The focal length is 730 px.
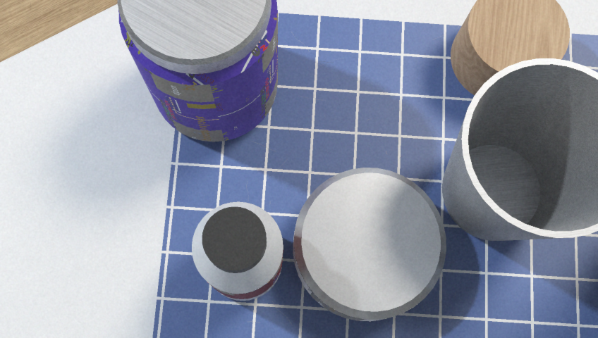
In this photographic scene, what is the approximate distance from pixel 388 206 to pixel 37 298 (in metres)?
0.210

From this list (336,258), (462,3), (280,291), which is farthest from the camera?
(462,3)

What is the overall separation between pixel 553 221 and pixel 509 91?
0.078 metres

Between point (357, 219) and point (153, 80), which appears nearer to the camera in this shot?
point (153, 80)

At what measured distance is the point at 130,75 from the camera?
1.509ft

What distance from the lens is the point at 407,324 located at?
428mm

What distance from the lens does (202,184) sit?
1.457 ft

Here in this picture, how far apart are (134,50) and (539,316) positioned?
27.5 centimetres

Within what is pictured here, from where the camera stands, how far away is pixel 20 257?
0.431m

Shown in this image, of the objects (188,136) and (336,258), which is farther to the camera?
(188,136)

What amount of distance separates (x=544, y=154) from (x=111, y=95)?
0.869ft

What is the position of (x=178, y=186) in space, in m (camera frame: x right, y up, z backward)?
(-0.073, -0.010, -0.443)

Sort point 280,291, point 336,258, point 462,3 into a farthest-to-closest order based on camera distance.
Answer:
point 462,3 → point 280,291 → point 336,258

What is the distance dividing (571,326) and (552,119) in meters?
0.125

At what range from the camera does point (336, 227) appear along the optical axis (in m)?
0.405

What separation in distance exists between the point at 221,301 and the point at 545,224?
190mm

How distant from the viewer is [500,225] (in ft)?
1.177

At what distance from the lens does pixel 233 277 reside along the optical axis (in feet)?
1.163

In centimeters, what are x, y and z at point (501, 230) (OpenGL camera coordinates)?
(10.2, -3.1, -37.1)

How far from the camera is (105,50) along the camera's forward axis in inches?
18.25

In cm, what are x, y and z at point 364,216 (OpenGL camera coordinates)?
(3.7, -2.6, -40.7)

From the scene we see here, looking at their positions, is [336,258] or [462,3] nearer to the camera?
[336,258]

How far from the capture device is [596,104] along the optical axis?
1.212 feet
